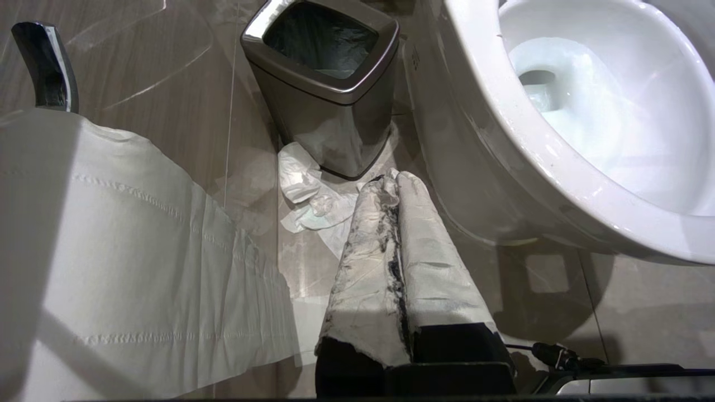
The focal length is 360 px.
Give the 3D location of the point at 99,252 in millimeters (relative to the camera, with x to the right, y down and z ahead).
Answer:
(-88, 16, 120)

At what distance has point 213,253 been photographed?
204 millimetres

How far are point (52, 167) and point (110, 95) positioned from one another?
225 mm

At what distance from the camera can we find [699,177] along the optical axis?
0.42m

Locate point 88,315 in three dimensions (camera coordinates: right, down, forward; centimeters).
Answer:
(-8.6, 3.5, 11.3)

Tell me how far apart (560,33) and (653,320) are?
545 millimetres

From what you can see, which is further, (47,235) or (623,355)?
(623,355)

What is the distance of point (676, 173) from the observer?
0.44 metres

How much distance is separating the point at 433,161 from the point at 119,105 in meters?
0.58

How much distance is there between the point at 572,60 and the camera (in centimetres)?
56.9

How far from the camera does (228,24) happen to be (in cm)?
58.1

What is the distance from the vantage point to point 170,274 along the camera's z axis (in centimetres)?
15.5

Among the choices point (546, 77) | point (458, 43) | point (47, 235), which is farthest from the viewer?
point (546, 77)

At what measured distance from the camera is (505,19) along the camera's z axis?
0.48 meters

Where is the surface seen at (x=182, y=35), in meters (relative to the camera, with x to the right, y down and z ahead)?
(-0.210, -0.201, 0.426)

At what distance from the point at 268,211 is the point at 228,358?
1.768 ft

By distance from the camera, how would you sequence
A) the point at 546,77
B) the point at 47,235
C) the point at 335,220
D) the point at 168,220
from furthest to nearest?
the point at 335,220 > the point at 546,77 > the point at 168,220 > the point at 47,235

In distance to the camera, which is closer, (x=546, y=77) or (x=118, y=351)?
(x=118, y=351)

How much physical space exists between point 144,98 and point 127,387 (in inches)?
11.77

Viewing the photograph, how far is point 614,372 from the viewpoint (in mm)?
441

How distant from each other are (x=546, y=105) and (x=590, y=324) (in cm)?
40.9

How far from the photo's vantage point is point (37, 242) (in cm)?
10.7

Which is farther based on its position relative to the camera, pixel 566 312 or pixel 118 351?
pixel 566 312
